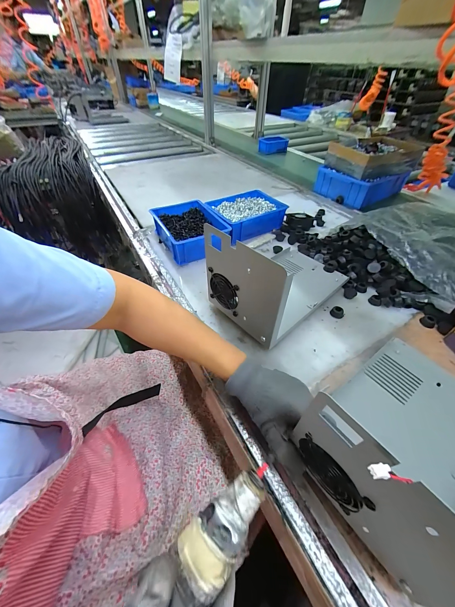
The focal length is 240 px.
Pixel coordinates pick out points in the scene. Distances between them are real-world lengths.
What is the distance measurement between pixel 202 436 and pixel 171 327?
0.807 feet

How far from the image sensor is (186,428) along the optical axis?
17.91 inches

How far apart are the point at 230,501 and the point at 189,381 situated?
358 millimetres

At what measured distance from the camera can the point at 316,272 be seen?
53.8 cm

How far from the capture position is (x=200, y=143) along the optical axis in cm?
143.8

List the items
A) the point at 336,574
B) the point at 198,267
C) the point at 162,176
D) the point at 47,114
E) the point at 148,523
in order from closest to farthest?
the point at 336,574
the point at 148,523
the point at 198,267
the point at 162,176
the point at 47,114

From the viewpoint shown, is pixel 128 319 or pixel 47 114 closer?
pixel 128 319

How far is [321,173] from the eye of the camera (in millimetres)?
840

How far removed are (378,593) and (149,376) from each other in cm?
42.1

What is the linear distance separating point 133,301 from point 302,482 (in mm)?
295

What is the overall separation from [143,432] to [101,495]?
0.09 m

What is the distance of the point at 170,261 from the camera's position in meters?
0.57

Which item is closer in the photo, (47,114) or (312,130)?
(47,114)

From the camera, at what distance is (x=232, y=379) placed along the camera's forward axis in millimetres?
297

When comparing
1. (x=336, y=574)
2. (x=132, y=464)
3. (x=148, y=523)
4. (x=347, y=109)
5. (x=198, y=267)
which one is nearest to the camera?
(x=336, y=574)

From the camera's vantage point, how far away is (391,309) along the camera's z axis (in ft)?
1.54

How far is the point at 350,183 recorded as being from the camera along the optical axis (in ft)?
2.53

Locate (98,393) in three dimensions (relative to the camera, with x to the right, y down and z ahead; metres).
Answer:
(-0.231, 0.162, 0.427)

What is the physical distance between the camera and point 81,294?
246 millimetres

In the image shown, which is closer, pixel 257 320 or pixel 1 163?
pixel 257 320

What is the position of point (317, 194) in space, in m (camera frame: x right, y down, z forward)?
(0.330, -0.401, 0.873)

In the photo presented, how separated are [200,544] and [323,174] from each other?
38.66 inches

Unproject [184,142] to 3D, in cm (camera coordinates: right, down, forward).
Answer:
(-28.2, -104.7, 154.1)
